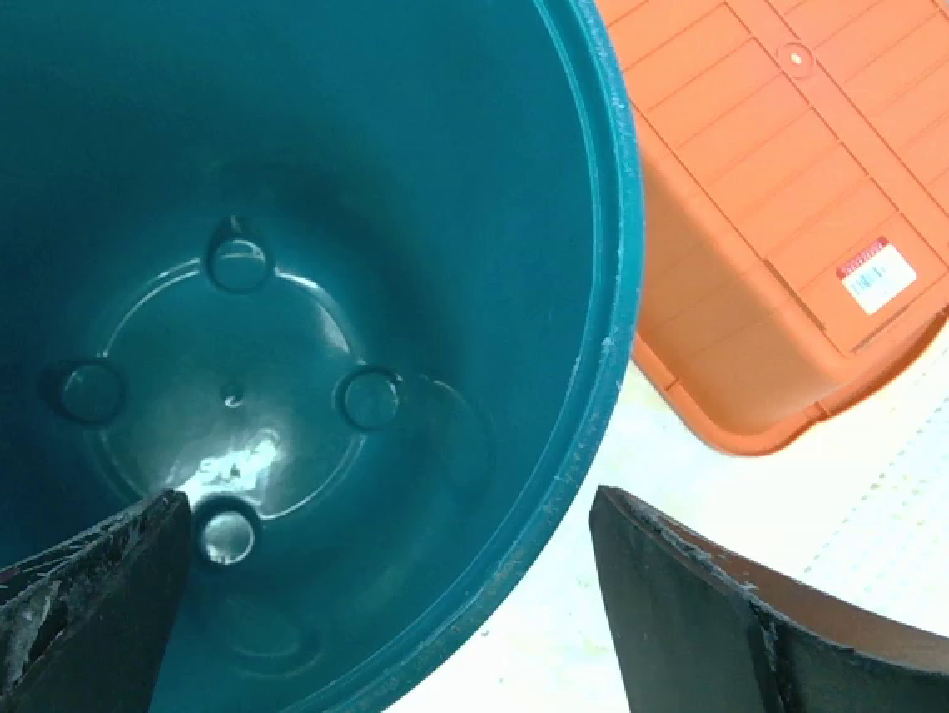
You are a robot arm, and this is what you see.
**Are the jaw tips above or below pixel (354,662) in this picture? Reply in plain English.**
In the picture, the jaw tips are above pixel (354,662).

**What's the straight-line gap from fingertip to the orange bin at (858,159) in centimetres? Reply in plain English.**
39.3 cm away.

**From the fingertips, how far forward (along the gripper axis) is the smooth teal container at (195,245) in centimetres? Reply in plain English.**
24.5 cm or so.

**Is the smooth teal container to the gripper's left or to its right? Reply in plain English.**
Hmm, left.

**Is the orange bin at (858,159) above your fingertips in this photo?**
Yes.

